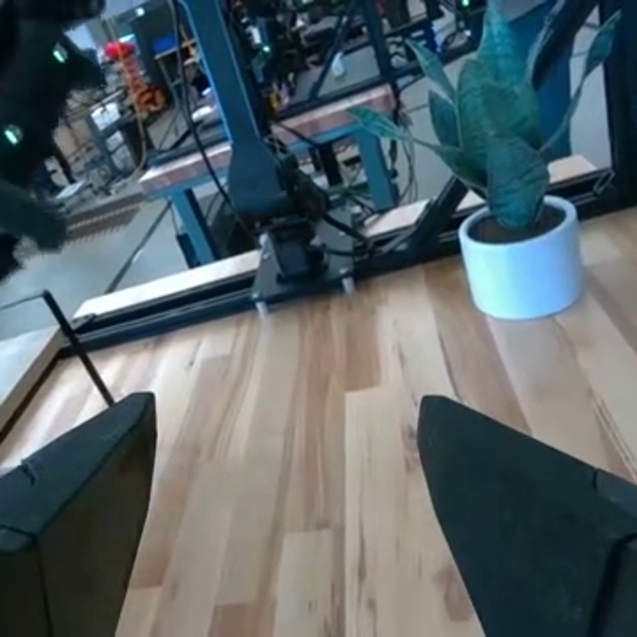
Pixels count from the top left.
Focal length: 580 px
Give the distance from the end effector fingertips to the pot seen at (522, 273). (Unit: cm) Answer in JSON. -> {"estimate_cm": 44.1}
